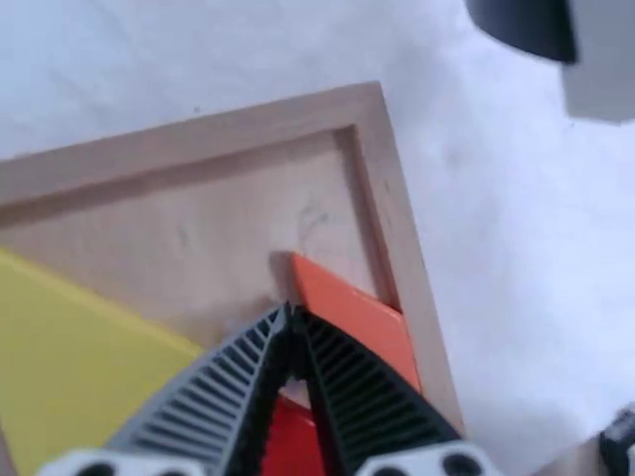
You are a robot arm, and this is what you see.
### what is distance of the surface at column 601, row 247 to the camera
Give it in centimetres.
14.0 centimetres

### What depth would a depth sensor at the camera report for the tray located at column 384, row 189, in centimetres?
12.0 centimetres

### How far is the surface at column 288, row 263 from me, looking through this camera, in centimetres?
12.3 centimetres

